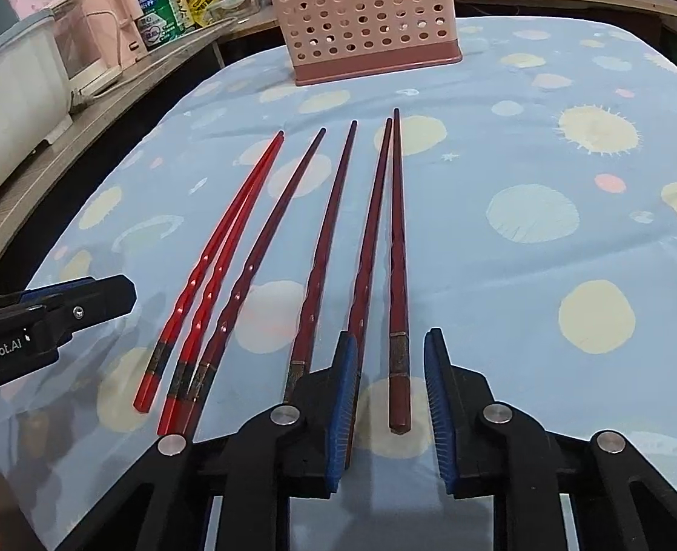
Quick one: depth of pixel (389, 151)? It's 24.1 cm away.
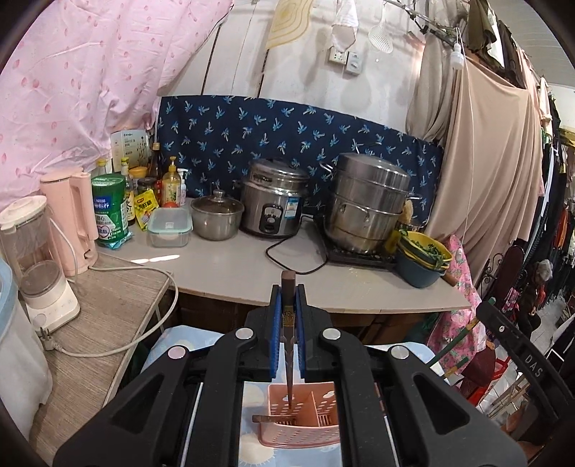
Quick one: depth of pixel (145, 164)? It's 83.3 cm away.
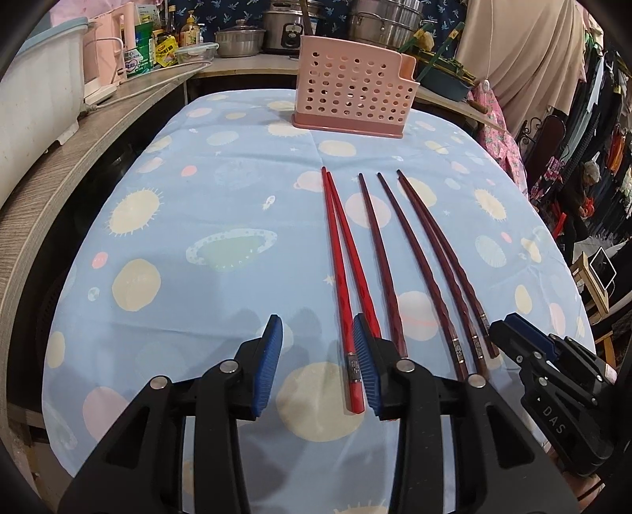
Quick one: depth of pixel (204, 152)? It's 26.2 cm away.
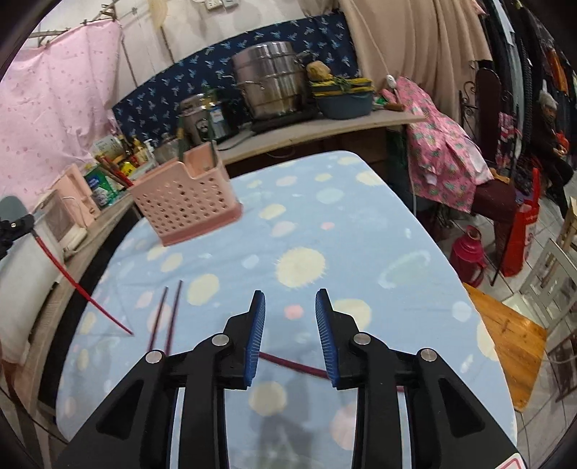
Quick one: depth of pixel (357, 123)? It's 64.2 cm away.
